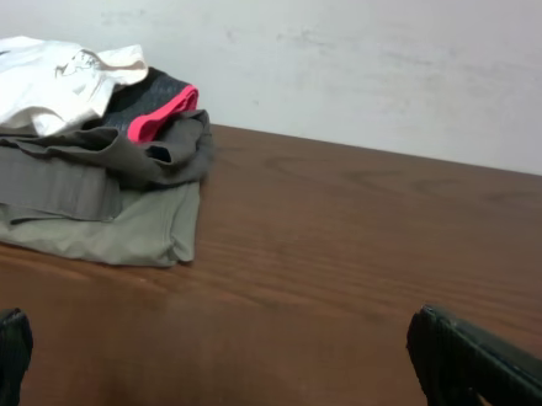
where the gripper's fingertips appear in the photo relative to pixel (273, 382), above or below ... above
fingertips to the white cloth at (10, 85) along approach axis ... 0.273 m
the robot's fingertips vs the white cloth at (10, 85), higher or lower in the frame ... lower
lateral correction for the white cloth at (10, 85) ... left
